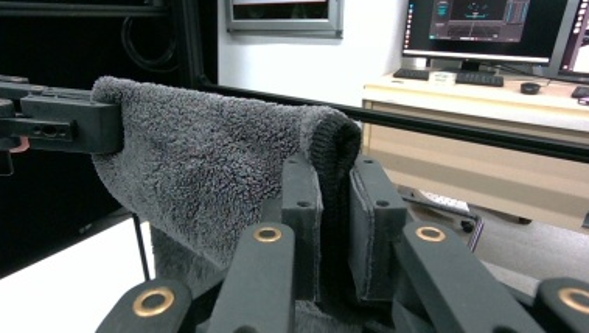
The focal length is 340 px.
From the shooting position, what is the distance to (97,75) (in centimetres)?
133.7

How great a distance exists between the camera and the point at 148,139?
0.15 metres

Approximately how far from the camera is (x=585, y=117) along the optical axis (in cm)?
98.0

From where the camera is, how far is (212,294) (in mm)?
67

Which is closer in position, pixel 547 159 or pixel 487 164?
pixel 547 159

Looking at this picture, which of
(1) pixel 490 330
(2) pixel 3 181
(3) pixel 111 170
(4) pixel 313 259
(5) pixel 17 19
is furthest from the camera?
(2) pixel 3 181

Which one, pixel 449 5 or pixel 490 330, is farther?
pixel 449 5

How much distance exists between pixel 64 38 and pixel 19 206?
0.64 metres

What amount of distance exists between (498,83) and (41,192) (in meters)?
1.83

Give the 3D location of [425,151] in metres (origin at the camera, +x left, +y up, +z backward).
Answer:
(-0.529, 0.060, -1.361)

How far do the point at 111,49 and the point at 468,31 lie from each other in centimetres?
151.5

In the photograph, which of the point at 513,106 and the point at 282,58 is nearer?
the point at 513,106

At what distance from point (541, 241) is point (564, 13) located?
101.6cm

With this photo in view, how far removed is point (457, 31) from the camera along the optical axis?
1480 millimetres

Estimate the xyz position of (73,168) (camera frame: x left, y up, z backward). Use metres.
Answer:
(0.901, -0.009, -1.379)

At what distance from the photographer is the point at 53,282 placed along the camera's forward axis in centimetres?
52.3

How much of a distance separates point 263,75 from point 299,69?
0.707ft

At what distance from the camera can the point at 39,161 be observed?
4.157 feet

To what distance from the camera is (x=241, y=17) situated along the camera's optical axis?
159.6cm

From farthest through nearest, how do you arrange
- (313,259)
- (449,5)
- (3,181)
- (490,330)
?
1. (449,5)
2. (3,181)
3. (313,259)
4. (490,330)

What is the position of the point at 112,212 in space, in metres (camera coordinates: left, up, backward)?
(0.846, -0.213, -1.579)

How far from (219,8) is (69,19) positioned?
0.63 meters

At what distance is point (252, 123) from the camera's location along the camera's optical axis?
0.12 meters
